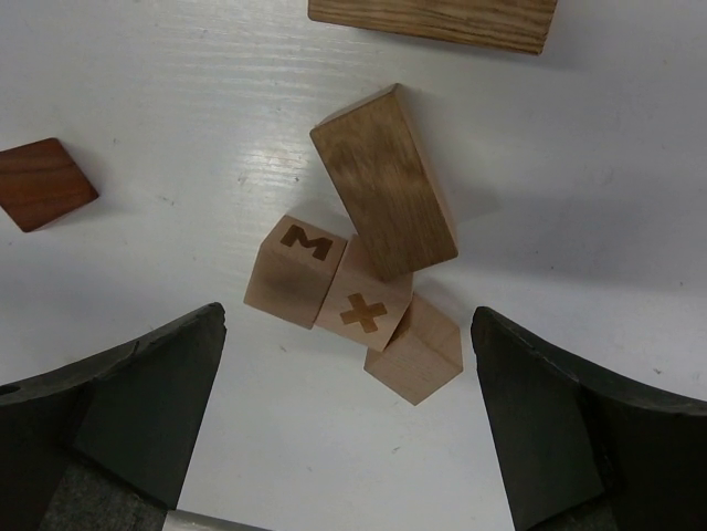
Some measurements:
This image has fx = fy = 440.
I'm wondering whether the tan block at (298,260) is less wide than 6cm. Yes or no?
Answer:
yes
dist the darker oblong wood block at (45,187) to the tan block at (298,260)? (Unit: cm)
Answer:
10.6
